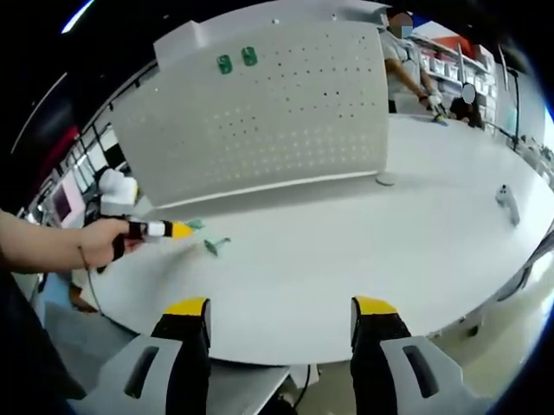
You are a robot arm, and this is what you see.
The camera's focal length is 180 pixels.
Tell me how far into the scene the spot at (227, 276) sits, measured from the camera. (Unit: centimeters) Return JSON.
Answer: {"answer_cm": 27.7}
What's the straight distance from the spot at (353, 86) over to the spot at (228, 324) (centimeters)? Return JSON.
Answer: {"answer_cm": 47.0}
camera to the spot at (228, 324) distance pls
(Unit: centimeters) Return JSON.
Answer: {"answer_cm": 21.1}
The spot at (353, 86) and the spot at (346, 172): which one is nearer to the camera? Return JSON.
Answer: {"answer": "spot at (353, 86)"}
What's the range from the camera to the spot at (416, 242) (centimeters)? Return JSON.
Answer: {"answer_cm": 23.9}
